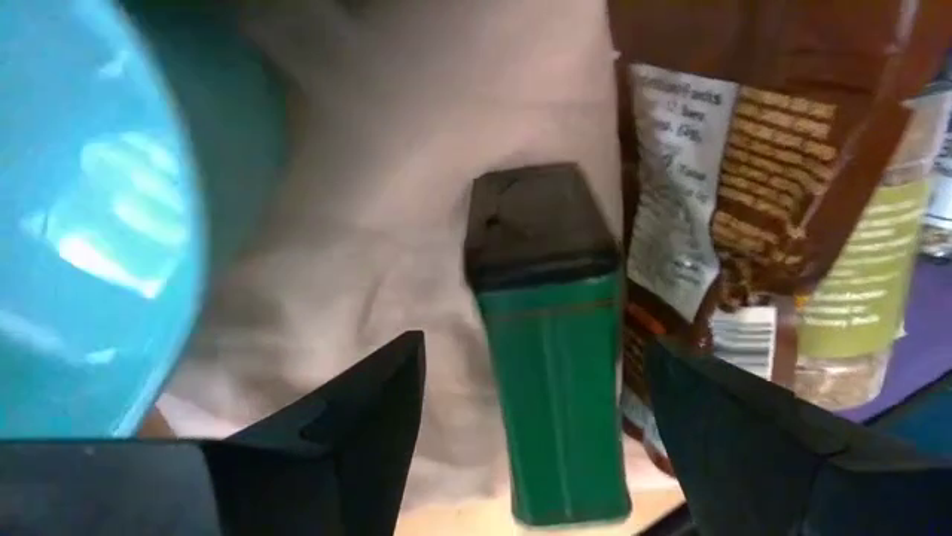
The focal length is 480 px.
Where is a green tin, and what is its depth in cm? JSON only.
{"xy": [548, 350], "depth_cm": 9.6}
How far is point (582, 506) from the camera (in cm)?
11.3
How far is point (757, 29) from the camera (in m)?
0.090
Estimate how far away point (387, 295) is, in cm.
15.7
